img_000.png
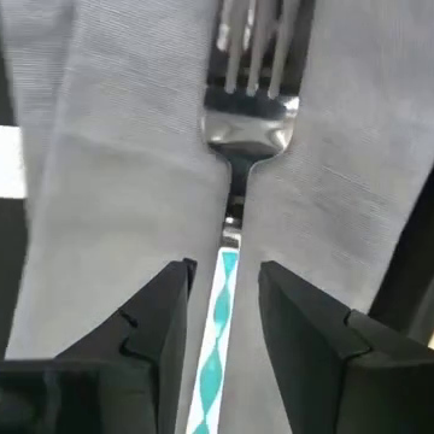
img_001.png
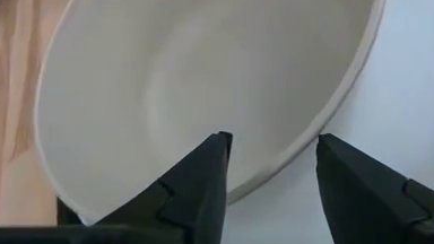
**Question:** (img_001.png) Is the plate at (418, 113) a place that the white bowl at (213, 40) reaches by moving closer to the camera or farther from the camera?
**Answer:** closer

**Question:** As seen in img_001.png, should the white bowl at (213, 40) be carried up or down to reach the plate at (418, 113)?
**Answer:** down

